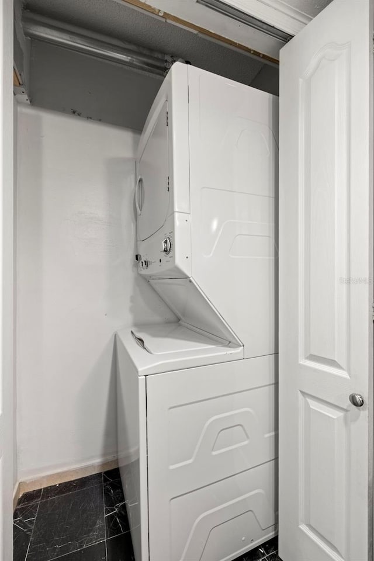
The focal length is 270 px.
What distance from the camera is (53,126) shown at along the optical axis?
1.79 meters

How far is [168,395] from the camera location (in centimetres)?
110

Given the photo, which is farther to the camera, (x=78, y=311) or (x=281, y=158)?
(x=78, y=311)

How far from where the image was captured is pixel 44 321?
5.87ft

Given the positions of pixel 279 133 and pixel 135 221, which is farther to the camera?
pixel 135 221

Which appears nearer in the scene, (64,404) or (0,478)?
(0,478)

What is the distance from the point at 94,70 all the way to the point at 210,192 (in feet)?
5.05

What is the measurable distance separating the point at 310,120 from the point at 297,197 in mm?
309

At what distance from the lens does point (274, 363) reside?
137 cm

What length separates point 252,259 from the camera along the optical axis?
1312mm

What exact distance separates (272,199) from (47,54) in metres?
1.81

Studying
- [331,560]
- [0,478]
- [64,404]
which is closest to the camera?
[0,478]

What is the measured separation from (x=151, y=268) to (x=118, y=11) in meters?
1.53

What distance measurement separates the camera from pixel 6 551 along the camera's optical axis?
34.6 inches

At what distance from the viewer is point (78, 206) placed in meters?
1.86

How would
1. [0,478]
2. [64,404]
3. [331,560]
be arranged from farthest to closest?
[64,404] > [331,560] > [0,478]

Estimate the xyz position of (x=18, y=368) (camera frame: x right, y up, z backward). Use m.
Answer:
(-1.08, -0.56, -1.73)

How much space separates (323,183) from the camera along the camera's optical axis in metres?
1.07

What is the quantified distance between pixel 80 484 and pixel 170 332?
1.19m

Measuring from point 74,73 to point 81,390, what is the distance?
7.25ft

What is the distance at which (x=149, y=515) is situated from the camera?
3.48 feet

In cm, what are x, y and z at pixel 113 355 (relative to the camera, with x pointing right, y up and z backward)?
(-53, -54, -195)

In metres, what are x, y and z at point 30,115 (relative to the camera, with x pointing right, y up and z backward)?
(-1.01, 1.06, -1.74)
